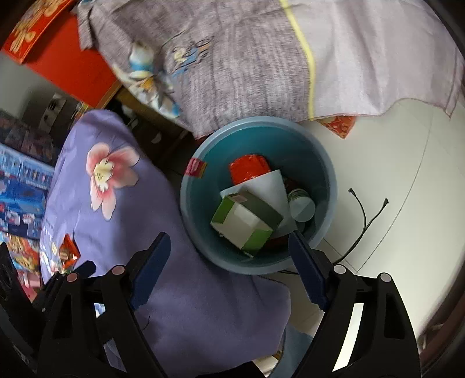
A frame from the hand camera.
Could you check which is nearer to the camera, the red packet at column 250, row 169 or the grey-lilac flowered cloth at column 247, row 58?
grey-lilac flowered cloth

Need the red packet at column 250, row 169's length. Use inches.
3.1

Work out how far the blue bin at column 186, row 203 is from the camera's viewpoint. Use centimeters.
27.8

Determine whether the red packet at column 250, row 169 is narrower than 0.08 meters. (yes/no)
yes

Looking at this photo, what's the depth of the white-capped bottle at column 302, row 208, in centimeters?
31.2

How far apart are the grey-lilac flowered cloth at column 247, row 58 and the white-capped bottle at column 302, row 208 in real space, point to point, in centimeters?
28.5

